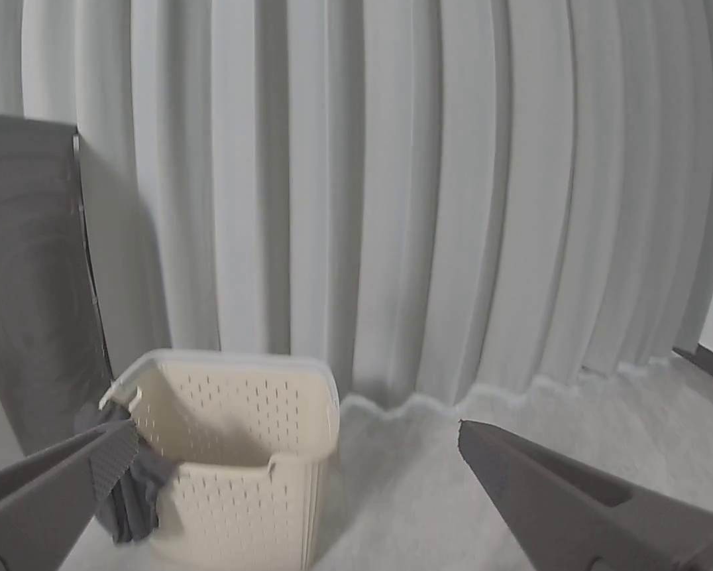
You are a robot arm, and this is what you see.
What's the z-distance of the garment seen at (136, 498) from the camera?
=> Approximately 15.3 in
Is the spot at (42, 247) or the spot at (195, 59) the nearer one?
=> The spot at (42, 247)
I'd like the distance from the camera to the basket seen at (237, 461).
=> Approximately 28.2 in
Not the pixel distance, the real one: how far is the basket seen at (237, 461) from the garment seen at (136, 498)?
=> Approximately 13.5 in
